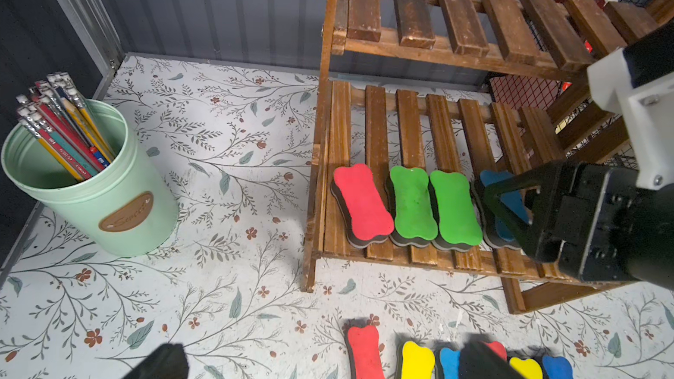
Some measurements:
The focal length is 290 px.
end effector to the red eraser at pixel column 362, row 200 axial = 0.164 m
the green pencil cup at pixel column 93, row 185 distance (gripper tips) = 0.268 m
lateral correction for the red eraser at pixel column 362, row 200 = right by 0.039 m
